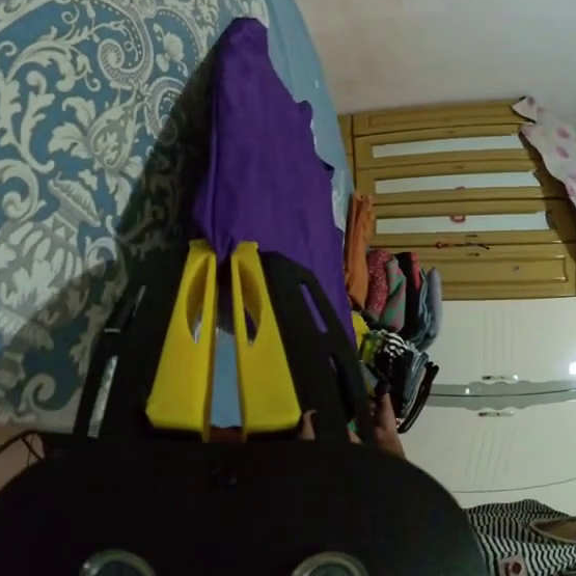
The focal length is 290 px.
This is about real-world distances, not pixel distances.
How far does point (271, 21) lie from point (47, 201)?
769mm

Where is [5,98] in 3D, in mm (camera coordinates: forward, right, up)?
(119, -209, 143)

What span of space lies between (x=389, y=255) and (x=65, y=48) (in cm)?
204.9

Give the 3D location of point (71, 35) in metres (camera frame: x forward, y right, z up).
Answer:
(0.155, -0.194, 0.240)

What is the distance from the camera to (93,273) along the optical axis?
0.225 metres

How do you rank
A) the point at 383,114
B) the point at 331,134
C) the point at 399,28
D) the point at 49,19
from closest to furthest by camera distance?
the point at 49,19
the point at 331,134
the point at 399,28
the point at 383,114

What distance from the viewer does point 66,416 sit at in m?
0.196

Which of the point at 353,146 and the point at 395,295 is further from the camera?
the point at 353,146

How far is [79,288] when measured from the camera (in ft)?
0.692

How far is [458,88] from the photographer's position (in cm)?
263.0

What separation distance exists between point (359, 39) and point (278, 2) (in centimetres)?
246.4

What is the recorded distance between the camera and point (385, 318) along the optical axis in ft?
6.195

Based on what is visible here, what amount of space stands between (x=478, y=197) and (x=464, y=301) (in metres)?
1.058

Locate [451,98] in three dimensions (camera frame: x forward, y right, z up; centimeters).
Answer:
(277.7, 207.8, 211.5)

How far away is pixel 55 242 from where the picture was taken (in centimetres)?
18.5

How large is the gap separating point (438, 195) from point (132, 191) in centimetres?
298.6

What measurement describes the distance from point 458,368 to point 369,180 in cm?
199.6

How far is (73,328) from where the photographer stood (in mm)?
204

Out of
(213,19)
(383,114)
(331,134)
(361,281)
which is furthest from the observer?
(383,114)

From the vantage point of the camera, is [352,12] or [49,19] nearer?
[49,19]

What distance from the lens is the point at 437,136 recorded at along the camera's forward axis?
9.161 feet

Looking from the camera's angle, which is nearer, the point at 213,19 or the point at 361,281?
the point at 213,19

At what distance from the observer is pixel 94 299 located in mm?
228
